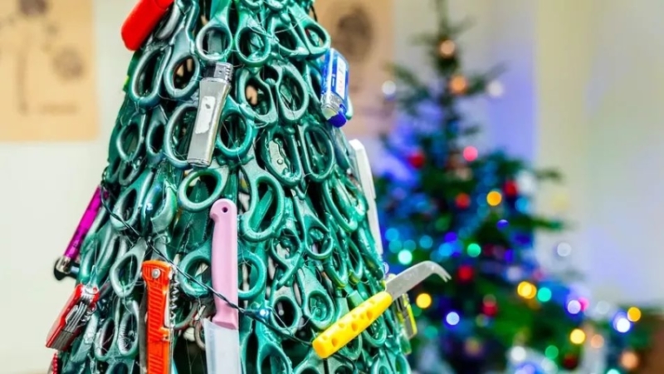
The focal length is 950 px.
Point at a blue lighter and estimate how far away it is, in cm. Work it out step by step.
Location: (334, 88)
Opposite edges: (334, 48), (336, 126)
Apparent span = sqrt((336 - 334)^2 + (126 - 48)^2) = 78 px
Real span ≈ 6.7 cm
Depth = focal length * real span / apparent span = 950 * 6.7 / 78 = 81.6 cm
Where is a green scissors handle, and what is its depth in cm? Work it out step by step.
Location: (261, 204)
Opposite edges: (252, 147), (262, 240)
Apparent span = sqrt((262 - 252)^2 + (240 - 147)^2) = 94 px
Real span ≈ 7.3 cm
Depth = focal length * real span / apparent span = 950 * 7.3 / 94 = 73.8 cm
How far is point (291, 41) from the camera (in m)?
0.806
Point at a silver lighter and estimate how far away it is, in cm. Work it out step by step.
Location: (209, 113)
Opposite edges: (197, 166), (222, 62)
Apparent span = sqrt((222 - 197)^2 + (166 - 62)^2) = 107 px
Real span ≈ 8.2 cm
Depth = focal length * real span / apparent span = 950 * 8.2 / 107 = 72.8 cm
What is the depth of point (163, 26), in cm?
78.9
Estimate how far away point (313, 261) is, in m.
0.758
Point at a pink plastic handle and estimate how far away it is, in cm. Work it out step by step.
Location: (225, 262)
Opposite edges: (223, 199), (227, 327)
Apparent span = sqrt((227 - 223)^2 + (327 - 199)^2) = 128 px
Real span ≈ 9.6 cm
Depth = focal length * real span / apparent span = 950 * 9.6 / 128 = 71.2 cm
